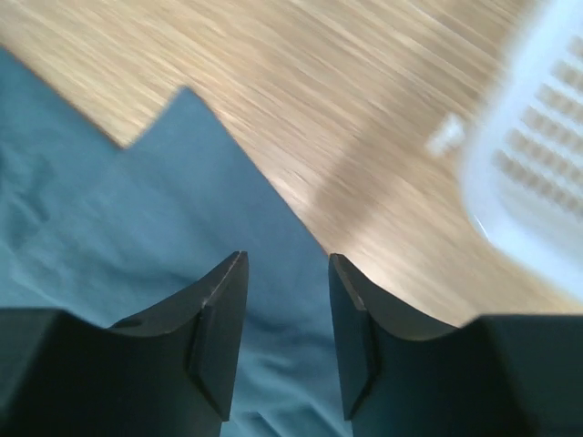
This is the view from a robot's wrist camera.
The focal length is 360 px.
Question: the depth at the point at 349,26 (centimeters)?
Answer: 24 centimeters

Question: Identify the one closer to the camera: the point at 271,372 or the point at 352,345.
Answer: the point at 352,345

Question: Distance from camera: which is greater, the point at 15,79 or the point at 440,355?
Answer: the point at 15,79

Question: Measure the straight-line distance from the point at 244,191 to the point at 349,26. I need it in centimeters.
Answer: 13 centimeters

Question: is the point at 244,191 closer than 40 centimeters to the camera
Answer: yes

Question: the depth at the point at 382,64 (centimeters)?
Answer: 24 centimeters

